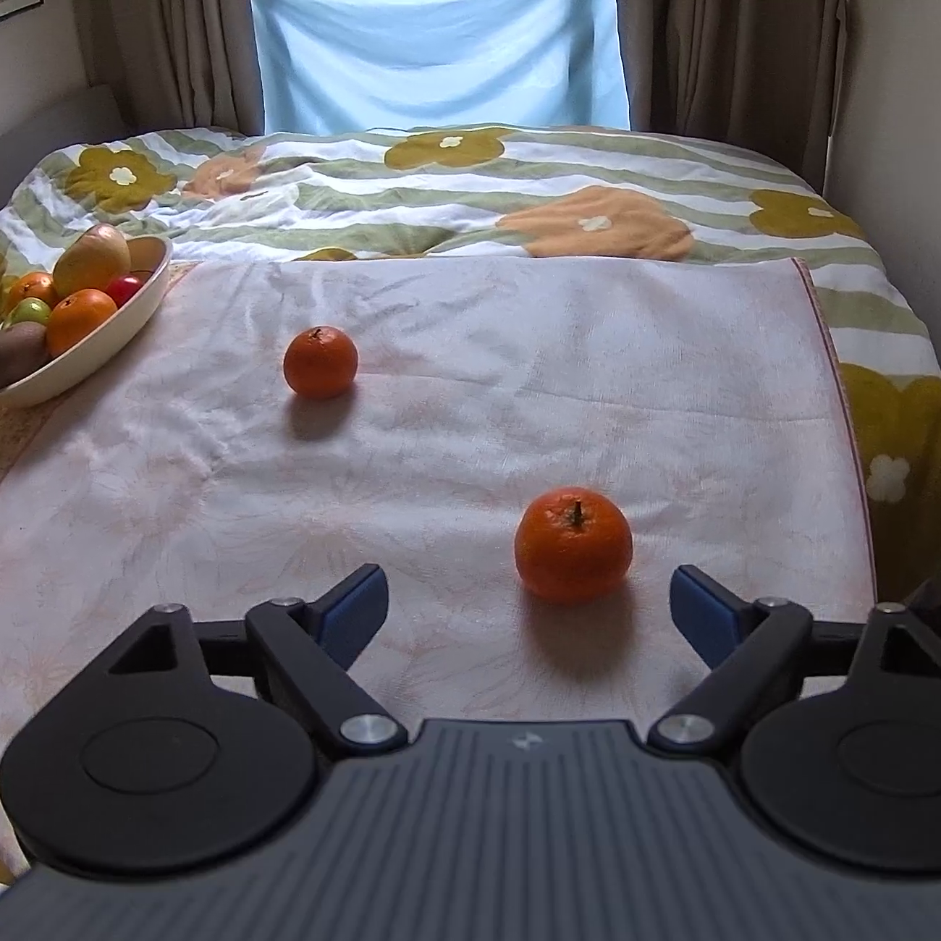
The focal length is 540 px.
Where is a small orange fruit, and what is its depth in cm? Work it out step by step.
Pixel: (572, 541)
Endpoints: (515, 545), (632, 545)
Apparent span = 632 - 515 = 117 px
Real span: about 3.8 cm
Distance from the camera = focal length * real span / apparent span = 540 * 3.8 / 117 = 17.5 cm
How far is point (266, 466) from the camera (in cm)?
22.0
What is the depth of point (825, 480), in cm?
19.5
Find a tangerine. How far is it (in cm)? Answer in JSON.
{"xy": [82, 312], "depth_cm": 25.1}
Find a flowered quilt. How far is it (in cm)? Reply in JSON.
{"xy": [455, 191], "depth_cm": 85.6}
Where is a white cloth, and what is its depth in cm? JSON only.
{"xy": [681, 390], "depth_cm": 24.1}
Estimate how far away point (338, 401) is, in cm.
24.6
